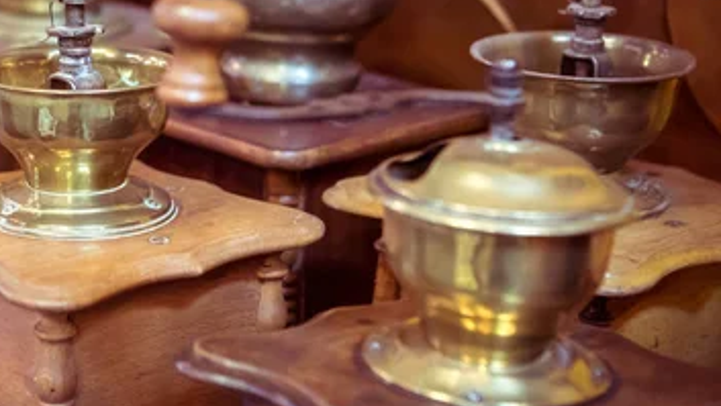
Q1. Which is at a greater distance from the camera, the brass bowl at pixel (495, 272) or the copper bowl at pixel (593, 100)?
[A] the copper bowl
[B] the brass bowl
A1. A

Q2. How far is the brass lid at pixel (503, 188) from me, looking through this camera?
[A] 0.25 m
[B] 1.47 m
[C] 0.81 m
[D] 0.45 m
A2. C

